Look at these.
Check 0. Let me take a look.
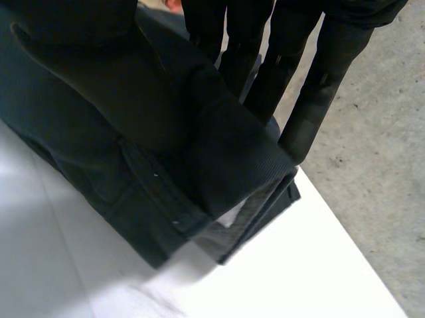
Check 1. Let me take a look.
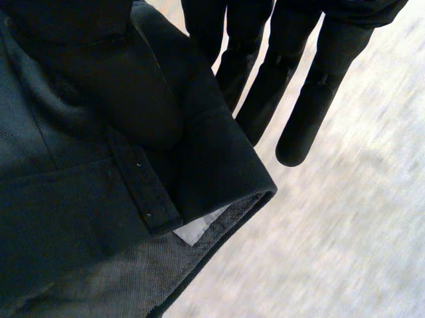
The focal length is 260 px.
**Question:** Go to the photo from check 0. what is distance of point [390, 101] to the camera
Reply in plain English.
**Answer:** Somewhere near 50.7cm.

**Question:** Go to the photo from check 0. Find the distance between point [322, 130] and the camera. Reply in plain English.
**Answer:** Roughly 58.5cm from the viewpoint.

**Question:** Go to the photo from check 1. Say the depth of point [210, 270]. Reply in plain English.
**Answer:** Estimated at 56.4cm.

